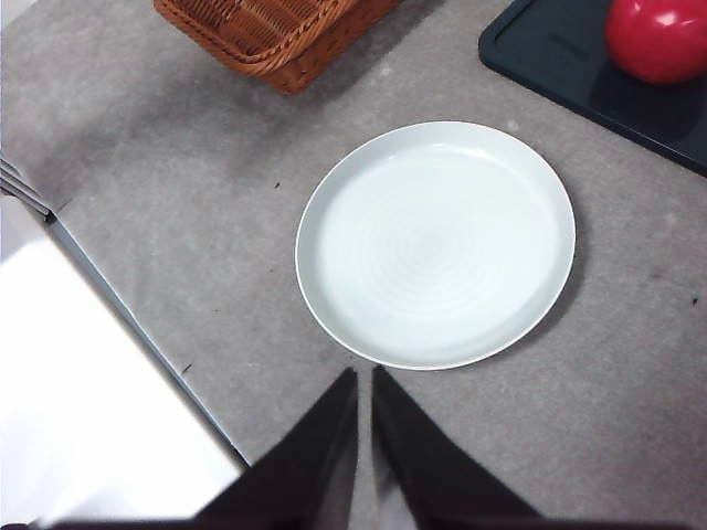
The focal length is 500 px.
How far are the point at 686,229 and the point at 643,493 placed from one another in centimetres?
15.9

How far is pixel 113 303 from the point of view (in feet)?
1.330

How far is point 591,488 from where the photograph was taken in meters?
0.266

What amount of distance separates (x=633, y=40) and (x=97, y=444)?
451mm

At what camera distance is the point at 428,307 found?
0.328 m

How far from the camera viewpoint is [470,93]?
396mm

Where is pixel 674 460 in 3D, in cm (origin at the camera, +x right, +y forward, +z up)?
(16.4, 26.1, -10.4)

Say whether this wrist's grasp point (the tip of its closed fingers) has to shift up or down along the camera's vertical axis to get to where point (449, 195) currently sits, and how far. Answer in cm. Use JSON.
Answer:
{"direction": "up", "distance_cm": 7.8}

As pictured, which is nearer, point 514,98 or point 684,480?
point 684,480

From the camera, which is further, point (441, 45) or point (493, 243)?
point (441, 45)

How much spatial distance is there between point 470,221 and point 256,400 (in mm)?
190

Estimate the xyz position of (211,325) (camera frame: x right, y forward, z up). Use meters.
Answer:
(-0.112, 0.369, -0.046)

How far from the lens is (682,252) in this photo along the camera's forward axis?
0.304 m

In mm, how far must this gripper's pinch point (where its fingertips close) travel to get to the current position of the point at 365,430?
199

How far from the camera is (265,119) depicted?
44.4cm

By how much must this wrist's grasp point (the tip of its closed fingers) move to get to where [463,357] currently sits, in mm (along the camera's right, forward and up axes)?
(60, 179, -27)

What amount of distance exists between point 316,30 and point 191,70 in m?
0.176

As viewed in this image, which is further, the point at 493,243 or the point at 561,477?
the point at 493,243

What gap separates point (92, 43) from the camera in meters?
0.565

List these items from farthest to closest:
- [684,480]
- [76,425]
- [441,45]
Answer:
1. [441,45]
2. [76,425]
3. [684,480]

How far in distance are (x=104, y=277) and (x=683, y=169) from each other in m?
0.439

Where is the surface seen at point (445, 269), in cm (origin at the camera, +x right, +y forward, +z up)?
(5.6, 33.6, -0.4)

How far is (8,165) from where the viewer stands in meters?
0.512

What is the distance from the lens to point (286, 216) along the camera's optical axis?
393 mm

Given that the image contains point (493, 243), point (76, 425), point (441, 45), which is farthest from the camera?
point (441, 45)

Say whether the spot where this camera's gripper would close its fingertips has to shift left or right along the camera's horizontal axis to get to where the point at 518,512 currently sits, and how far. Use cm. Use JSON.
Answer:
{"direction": "right", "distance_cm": 2.0}

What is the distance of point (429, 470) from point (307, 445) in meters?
0.021
